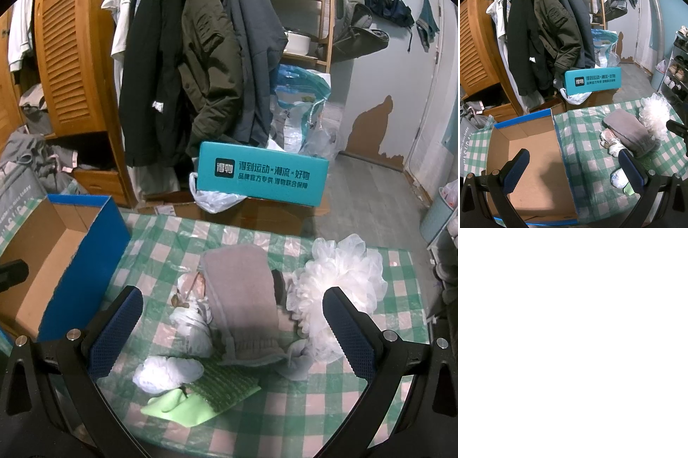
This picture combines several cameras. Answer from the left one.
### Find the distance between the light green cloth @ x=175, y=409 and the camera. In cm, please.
Estimated at 19.1 cm.

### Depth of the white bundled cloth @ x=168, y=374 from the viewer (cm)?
That's 21.9 cm.

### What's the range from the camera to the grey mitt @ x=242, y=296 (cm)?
Estimated at 29.3 cm.

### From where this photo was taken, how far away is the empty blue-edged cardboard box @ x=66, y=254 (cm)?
I'd say 39.3 cm.

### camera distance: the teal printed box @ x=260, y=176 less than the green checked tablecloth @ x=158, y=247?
no

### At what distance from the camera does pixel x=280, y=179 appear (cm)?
54.5 cm or so.

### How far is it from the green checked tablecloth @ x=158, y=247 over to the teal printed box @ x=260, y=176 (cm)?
My estimate is 31.6 cm.

